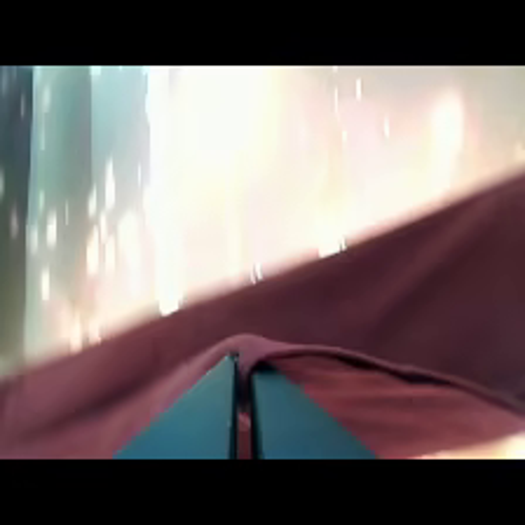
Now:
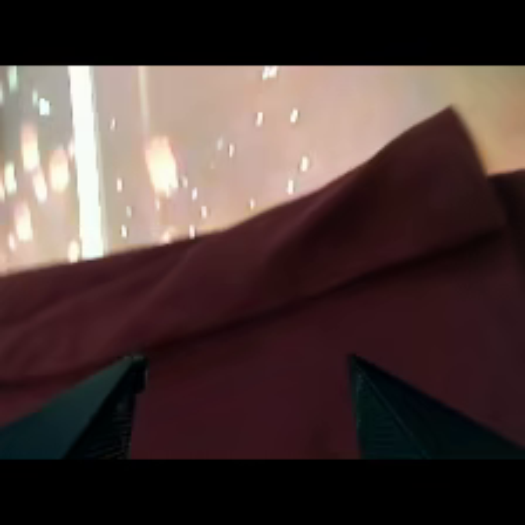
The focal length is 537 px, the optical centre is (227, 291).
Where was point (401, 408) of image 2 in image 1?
on the gripper
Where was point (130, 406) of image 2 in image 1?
on the gripper
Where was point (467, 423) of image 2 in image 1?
on the gripper
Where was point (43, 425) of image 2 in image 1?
on the gripper
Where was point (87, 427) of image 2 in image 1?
on the gripper
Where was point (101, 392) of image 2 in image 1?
on the gripper
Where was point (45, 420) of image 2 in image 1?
on the gripper
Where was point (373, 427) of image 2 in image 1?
on the gripper
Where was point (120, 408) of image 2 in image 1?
on the gripper
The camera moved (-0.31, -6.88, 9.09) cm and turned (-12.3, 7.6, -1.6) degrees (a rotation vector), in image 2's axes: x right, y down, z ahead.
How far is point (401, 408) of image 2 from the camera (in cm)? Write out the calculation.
Match in image 1: it moves with the camera, so can't triangulate
Depth ≈ 15.1 cm
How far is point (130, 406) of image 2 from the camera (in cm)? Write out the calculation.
Match in image 1: it moves with the camera, so can't triangulate
Depth ≈ 18.6 cm
